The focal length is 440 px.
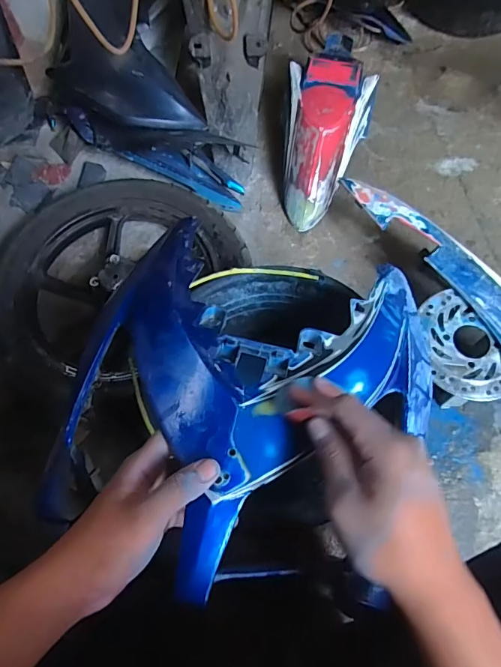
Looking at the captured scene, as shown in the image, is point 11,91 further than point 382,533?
Yes

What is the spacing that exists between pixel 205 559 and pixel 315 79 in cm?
93.3

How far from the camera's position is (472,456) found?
753 mm

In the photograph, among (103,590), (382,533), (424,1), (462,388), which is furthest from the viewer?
(424,1)

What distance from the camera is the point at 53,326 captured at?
33.30 inches

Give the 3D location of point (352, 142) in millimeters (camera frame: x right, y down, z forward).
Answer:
(212, -399, 921)

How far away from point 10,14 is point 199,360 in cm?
113.9

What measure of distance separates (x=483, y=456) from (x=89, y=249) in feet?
2.791

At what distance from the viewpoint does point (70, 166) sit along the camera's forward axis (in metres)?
0.992

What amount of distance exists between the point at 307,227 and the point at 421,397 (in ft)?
1.861

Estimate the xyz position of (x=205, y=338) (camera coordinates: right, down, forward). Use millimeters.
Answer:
(-40, 4, 398)

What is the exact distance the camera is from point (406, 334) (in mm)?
504

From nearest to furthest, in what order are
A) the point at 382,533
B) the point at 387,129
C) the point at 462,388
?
the point at 382,533 → the point at 462,388 → the point at 387,129

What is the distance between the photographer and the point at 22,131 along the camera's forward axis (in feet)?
3.430

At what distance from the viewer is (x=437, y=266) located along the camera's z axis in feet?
2.479

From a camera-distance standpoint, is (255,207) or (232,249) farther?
(255,207)

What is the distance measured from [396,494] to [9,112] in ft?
3.790

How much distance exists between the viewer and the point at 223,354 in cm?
38.9

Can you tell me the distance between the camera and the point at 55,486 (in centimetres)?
41.9

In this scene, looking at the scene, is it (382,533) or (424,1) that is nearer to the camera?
(382,533)

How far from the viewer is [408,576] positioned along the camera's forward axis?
0.841ft

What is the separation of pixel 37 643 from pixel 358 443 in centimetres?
24.0

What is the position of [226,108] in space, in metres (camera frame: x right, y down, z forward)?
(-0.048, -0.460, 0.904)
